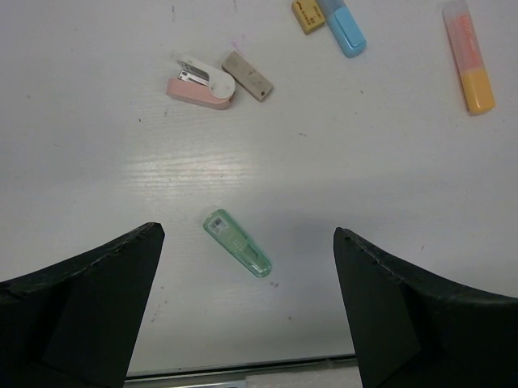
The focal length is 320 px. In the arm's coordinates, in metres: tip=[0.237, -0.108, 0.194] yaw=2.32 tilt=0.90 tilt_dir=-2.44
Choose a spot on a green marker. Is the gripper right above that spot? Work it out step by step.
Green marker: pixel (220, 225)
Where the gripper would land: (243, 214)
Error right in the image ≈ -0.023 m
Error up in the image ≈ -0.011 m
Image right, in the arm's axes = (cos(yaw), sin(yaw)) = (cos(2.32), sin(2.32)) = (-0.681, 0.732)
Image up, in the arm's axes = (-sin(yaw), cos(yaw)) = (-0.732, -0.681)
Move = error right × image right + error up × image up = -0.023 × (-0.681, 0.732) + (-0.011) × (-0.732, -0.681) = (0.024, -0.009) m
New position = tip + move = (0.237, -0.108) + (0.024, -0.009) = (0.261, -0.117) m
Length of the move = √(0.024² + (-0.009)²) = 0.026 m
Lined up (within 0.02 m)? 0.026 ≥ 0.02, so no
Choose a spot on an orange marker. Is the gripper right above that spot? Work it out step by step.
Orange marker: pixel (477, 90)
Where the gripper would land: (243, 214)
Error right in the image ≈ 0.238 m
Error up in the image ≈ 0.128 m
Image right, in the arm's axes = (cos(yaw), sin(yaw)) = (cos(2.32), sin(2.32)) = (-0.681, 0.732)
Image up, in the arm's axes = (-sin(yaw), cos(yaw)) = (-0.732, -0.681)
Move = error right × image right + error up × image up = 0.238 × (-0.681, 0.732) + 0.128 × (-0.732, -0.681) = (-0.256, 0.087) m
New position = tip + move = (0.237, -0.108) + (-0.256, 0.087) = (-0.019, -0.021) m
Length of the move = √((-0.256)² + 0.087²) = 0.270 m
Lined up (within 0.02 m)? 0.270 ≥ 0.02, so no
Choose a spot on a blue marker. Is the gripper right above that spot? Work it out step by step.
Blue marker: pixel (348, 34)
Where the gripper would land: (243, 214)
Error right in the image ≈ 0.104 m
Error up in the image ≈ 0.182 m
Image right, in the arm's axes = (cos(yaw), sin(yaw)) = (cos(2.32), sin(2.32)) = (-0.681, 0.732)
Image up, in the arm's axes = (-sin(yaw), cos(yaw)) = (-0.732, -0.681)
Move = error right × image right + error up × image up = 0.104 × (-0.681, 0.732) + 0.182 × (-0.732, -0.681) = (-0.204, -0.048) m
New position = tip + move = (0.237, -0.108) + (-0.204, -0.048) = (0.033, -0.156) m
Length of the move = √((-0.204)² + (-0.048)²) = 0.210 m
Lined up (within 0.02 m)? 0.210 ≥ 0.02, so no
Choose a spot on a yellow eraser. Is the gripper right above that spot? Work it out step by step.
Yellow eraser: pixel (308, 14)
Where the gripper would land: (243, 214)
Error right in the image ≈ 0.064 m
Error up in the image ≈ 0.203 m
Image right, in the arm's axes = (cos(yaw), sin(yaw)) = (cos(2.32), sin(2.32)) = (-0.681, 0.732)
Image up, in the arm's axes = (-sin(yaw), cos(yaw)) = (-0.732, -0.681)
Move = error right × image right + error up × image up = 0.064 × (-0.681, 0.732) + 0.203 × (-0.732, -0.681) = (-0.192, -0.091) m
New position = tip + move = (0.237, -0.108) + (-0.192, -0.091) = (0.045, -0.199) m
Length of the move = √((-0.192)² + (-0.091)²) = 0.212 m
Lined up (within 0.02 m)? 0.212 ≥ 0.02, so no
